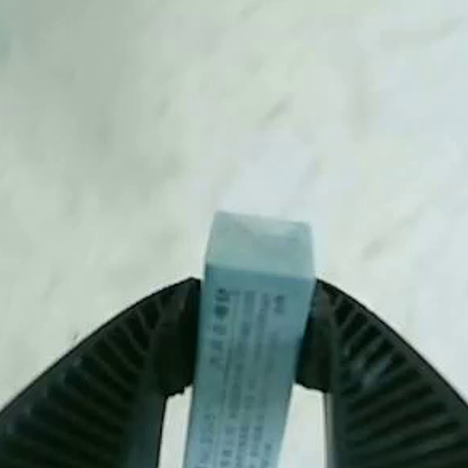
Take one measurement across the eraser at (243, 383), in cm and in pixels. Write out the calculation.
True span ≈ 1.7 cm
Opposite edges: (195, 378), (292, 390)
Apparent span = √((292 − 195)² + (390 − 378)²) = 98 px
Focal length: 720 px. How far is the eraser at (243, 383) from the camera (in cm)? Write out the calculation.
Distance from the camera = focal length × true span ÷ apparent span = 720 × 1.7 ÷ 98 = 12.5 cm
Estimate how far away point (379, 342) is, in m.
0.113
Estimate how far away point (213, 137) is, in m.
0.224
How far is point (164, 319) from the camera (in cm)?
11.9
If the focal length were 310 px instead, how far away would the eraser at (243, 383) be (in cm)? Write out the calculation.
Distance from the camera = focal length × true span ÷ apparent span = 310 × 1.7 ÷ 98 = 5.4 cm
